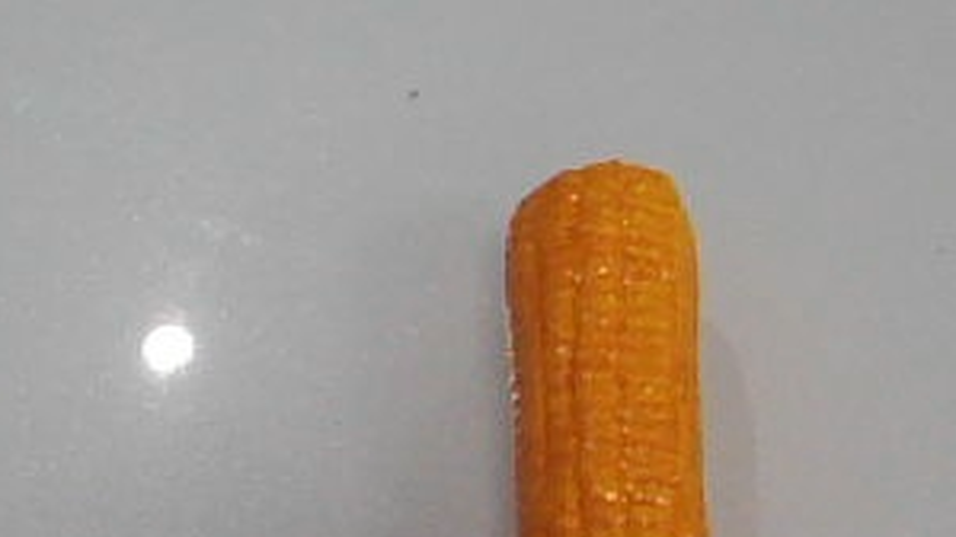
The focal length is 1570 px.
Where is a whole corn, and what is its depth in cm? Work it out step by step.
Location: (605, 305)
Endpoints: (516, 470), (701, 462)
Apparent size = sqrt((701 - 516)^2 + (470 - 462)^2) = 185 px
Physical size: about 3.9 cm
Depth = focal length * physical size / apparent size = 1570 * 3.9 / 185 = 33.1 cm
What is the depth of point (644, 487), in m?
0.32
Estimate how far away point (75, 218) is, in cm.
42.4
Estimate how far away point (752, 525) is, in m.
0.36
